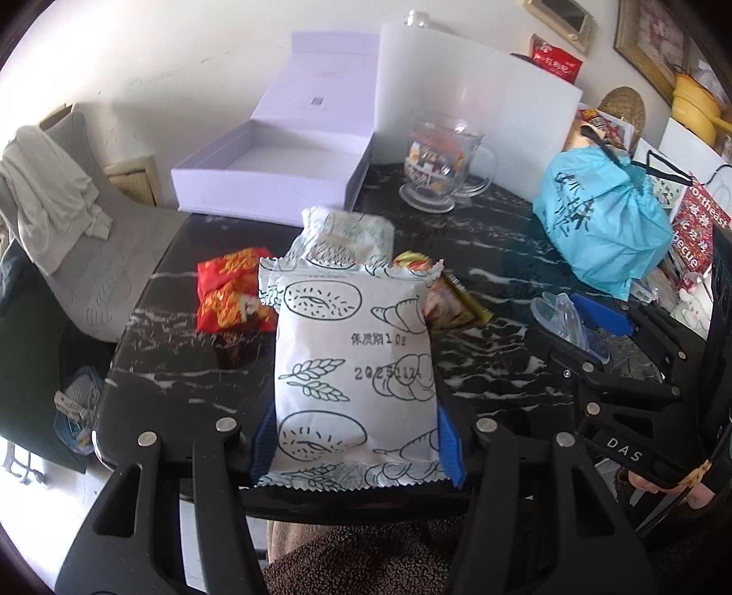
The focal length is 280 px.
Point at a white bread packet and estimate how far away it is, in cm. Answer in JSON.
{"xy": [355, 366], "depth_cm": 8.7}
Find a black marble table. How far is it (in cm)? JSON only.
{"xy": [183, 366], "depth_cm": 18.1}
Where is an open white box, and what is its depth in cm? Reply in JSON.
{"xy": [275, 179], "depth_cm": 25.9}
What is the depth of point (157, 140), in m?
0.62
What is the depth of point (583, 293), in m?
0.29
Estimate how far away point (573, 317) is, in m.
0.15
